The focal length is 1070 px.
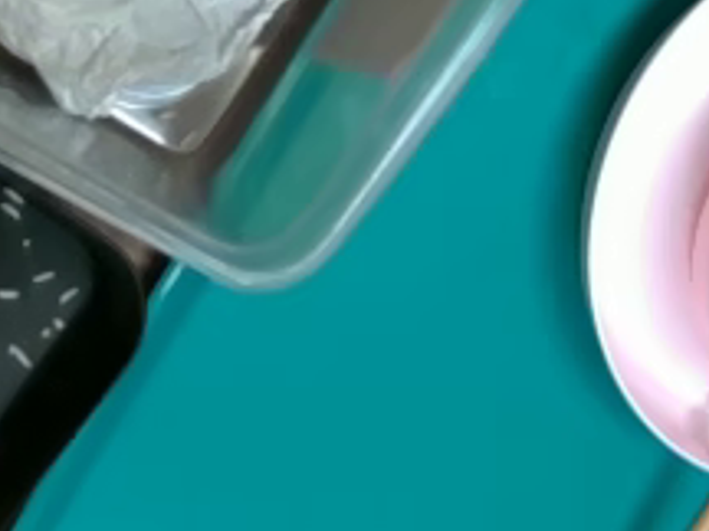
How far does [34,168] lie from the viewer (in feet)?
0.697

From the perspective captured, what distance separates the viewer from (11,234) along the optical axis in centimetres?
30.1

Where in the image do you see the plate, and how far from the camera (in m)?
(674, 276), 0.360 m

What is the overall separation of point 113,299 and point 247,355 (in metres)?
0.049

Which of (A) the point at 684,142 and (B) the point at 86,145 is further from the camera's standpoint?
(A) the point at 684,142

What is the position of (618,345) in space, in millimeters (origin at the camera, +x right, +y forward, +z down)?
(81, 355, 25)

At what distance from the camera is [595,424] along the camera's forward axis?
381 mm

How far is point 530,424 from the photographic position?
1.222 ft

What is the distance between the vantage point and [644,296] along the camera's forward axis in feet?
1.173

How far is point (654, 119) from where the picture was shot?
344 millimetres

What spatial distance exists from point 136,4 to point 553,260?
0.548 ft

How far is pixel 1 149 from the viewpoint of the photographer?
8.20 inches

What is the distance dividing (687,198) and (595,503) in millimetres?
111

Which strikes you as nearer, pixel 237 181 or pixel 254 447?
pixel 237 181

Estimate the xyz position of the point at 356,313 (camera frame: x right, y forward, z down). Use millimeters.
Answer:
(-1, 341, 15)

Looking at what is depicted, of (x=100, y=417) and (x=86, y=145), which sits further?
(x=100, y=417)

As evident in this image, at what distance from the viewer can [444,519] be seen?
0.372 metres

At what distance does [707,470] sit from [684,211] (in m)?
0.103
